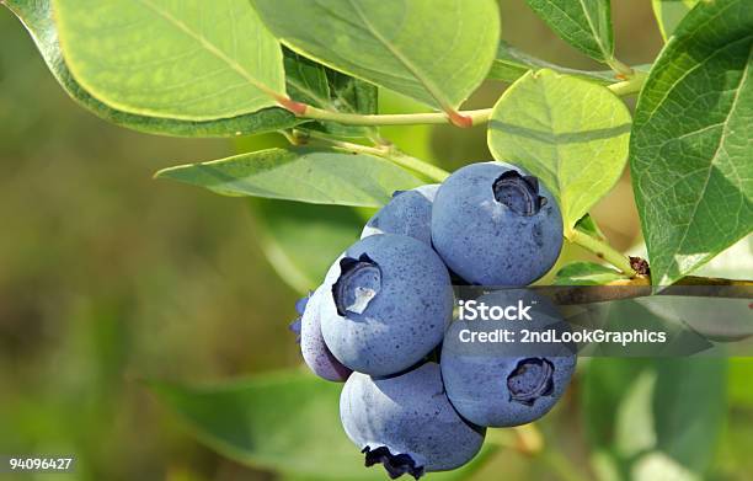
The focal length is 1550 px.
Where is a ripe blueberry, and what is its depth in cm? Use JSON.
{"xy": [385, 304], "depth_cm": 16.7}
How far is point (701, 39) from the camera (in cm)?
17.2
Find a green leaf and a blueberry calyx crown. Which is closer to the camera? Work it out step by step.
Green leaf: at (299, 177), depth: about 19.3 cm
Blueberry calyx crown: at (356, 284), depth: about 16.9 cm
Comparison: 16.9 < 19.3
Closer to the camera: blueberry calyx crown
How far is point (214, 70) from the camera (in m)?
0.178
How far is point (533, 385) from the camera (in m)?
0.172
